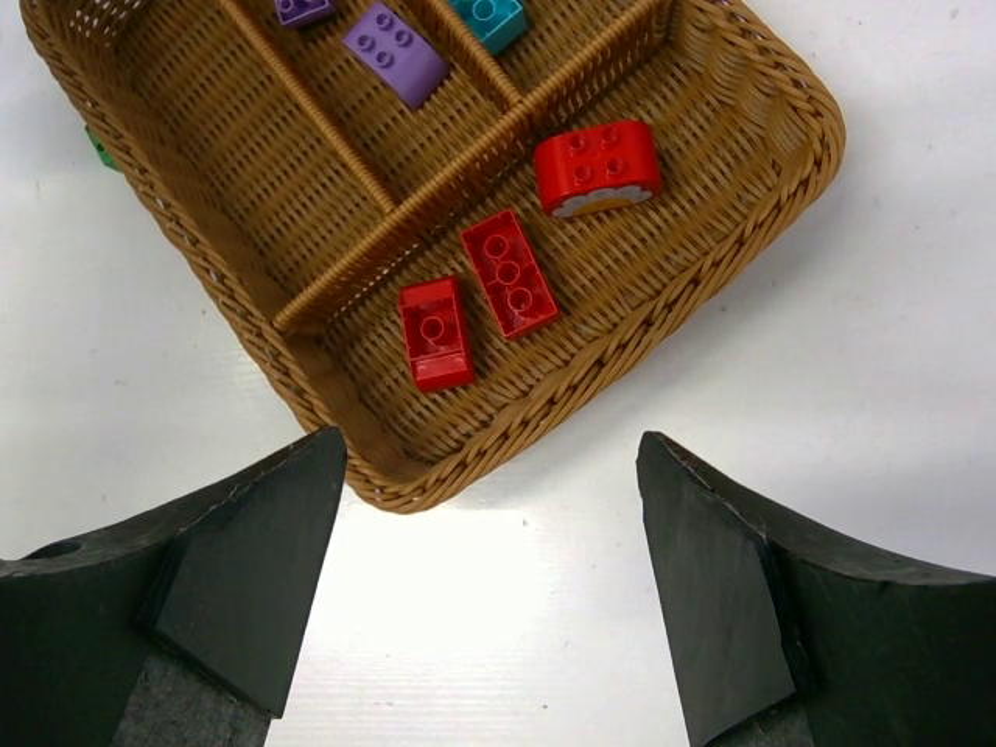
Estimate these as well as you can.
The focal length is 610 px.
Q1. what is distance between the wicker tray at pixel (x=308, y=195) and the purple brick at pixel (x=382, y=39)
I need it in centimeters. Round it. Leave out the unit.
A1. 10

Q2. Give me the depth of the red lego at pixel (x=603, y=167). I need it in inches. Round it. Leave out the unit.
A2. 12

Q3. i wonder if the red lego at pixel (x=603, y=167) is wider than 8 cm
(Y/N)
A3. N

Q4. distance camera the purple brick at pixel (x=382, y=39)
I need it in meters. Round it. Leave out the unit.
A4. 0.35

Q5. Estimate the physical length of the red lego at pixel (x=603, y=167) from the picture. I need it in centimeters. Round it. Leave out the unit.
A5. 6

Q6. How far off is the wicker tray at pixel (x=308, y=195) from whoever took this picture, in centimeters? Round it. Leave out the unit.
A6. 37

